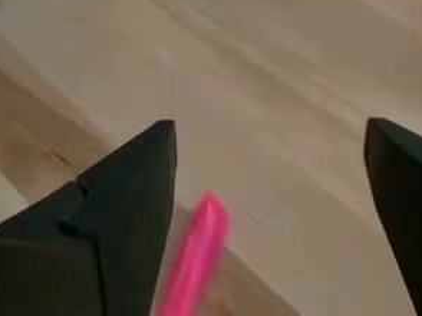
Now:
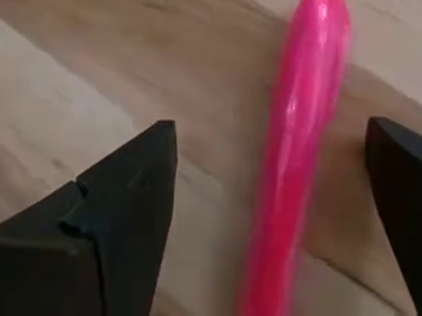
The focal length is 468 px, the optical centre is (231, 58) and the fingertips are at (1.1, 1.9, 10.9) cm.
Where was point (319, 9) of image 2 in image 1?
[209, 215]
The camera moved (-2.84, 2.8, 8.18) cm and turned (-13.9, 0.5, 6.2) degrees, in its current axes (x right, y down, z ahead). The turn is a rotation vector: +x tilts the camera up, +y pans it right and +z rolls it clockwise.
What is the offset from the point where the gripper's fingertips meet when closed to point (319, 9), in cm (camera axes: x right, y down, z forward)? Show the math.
Same point in image 1: (209, 215)
Lens distortion: small
Corrected for the turn = (209, 215) rotated by (13.9, -0.5, -6.2) degrees = (216, 98)
Shift in x = 216 − 319 = -103 px
Pixels from centre = 216 − 231 = -15 px
Depth = (focal length × move right − pixels from centre × move ahead) / shift = (468 × (-2.84) − (-15) × 8.18) / (-103) = (-1329.12 − (-122.7)) / (-103) = -1206.42 / (-103) = 11.7 cm
Right of the camera = (x − centre x) × depth / focal length = (319 − 231) × 11.7 / 468 = 2.2 cm
Down from the camera = (y − centre y) × depth / focal length = (9 − 58) × 11.7 / 468 = -1.2 cm
From the fingertips = (right, down, depth) − fingertips = (2.2, -1.2, 11.7) − (1.1, 1.9, 10.9) = (1.1, -3.1, 0.8) cm
Between the fingers? no
